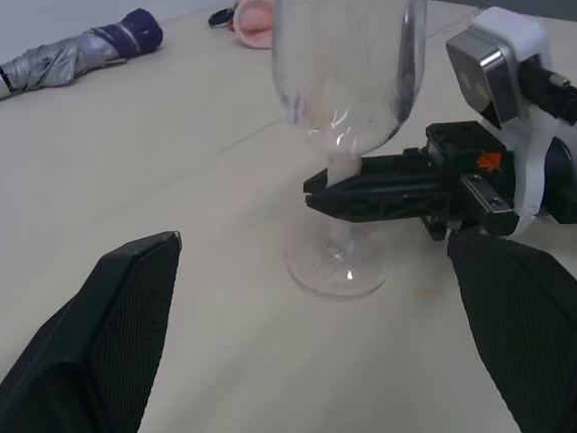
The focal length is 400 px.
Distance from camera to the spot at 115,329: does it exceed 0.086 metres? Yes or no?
No
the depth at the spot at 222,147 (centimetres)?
Estimated at 36.2 centimetres.
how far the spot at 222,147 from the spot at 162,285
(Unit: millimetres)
I get 285 millimetres.
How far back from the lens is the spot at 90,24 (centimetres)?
Somewhere near 59.2 centimetres.
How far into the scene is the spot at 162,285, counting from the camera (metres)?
About 0.090 metres from the camera.
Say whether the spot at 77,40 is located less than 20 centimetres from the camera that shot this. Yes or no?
No
